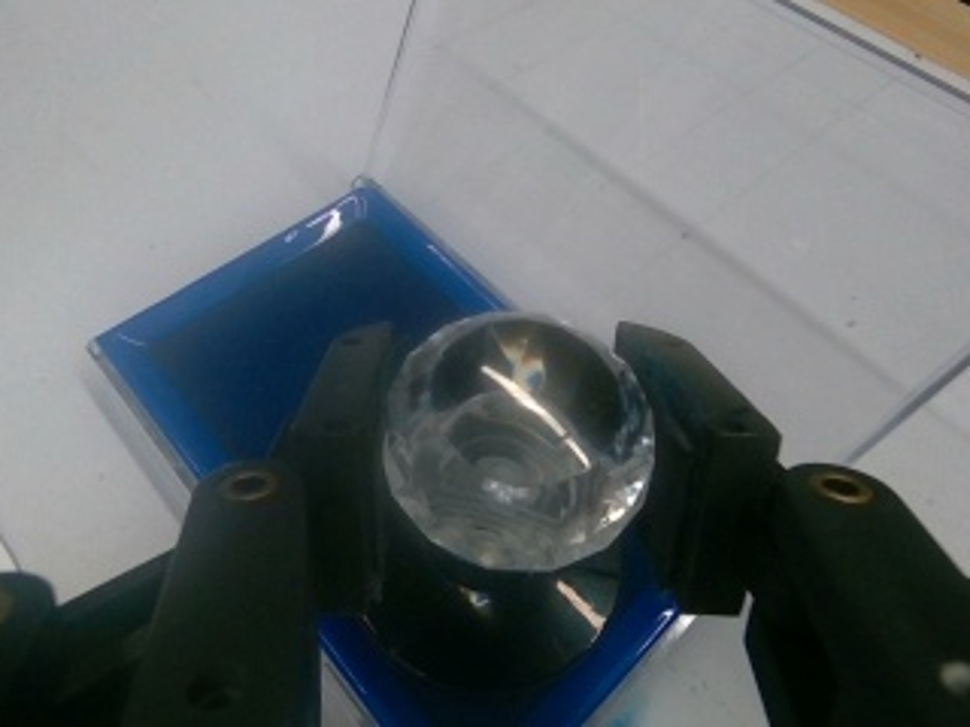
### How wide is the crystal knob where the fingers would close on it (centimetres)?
3.4 cm

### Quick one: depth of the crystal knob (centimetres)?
8.7 cm

